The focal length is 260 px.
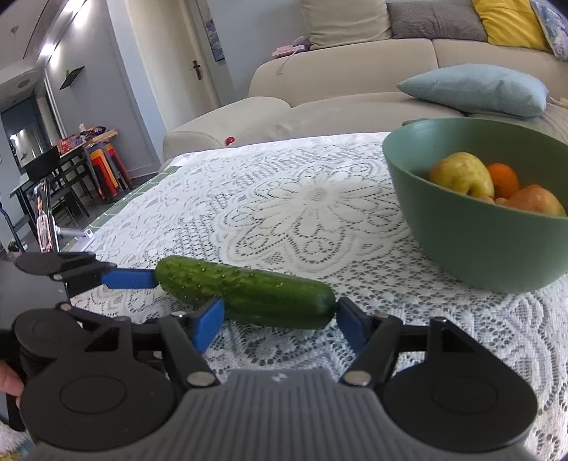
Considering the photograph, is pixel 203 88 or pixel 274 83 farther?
pixel 203 88

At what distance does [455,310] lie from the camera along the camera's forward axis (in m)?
0.142

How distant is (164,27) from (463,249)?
3.140 m

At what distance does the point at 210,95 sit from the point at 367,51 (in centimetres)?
226.3

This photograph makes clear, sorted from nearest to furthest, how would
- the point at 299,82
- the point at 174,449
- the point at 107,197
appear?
the point at 174,449, the point at 299,82, the point at 107,197

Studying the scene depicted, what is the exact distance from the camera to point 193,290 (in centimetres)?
17.6

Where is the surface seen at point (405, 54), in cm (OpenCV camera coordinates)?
(55.9, -82.3, 87.9)

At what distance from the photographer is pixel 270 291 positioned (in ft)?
0.448

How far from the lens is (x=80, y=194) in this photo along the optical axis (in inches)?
122.29

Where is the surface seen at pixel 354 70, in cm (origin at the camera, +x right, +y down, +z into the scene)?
(34.2, -77.5, 101.2)

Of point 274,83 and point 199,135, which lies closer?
point 199,135

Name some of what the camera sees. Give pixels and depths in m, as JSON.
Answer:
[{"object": "stand", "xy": [76, 232], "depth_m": 0.406}, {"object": "yellow apple", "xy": [462, 174], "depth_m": 0.171}]

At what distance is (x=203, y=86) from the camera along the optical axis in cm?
262.6

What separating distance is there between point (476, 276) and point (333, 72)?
48.96 inches

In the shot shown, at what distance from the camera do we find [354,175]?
34.4cm

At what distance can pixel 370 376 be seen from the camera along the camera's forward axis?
0.057 m

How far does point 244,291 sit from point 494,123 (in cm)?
28.5

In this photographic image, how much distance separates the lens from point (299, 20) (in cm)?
110.0
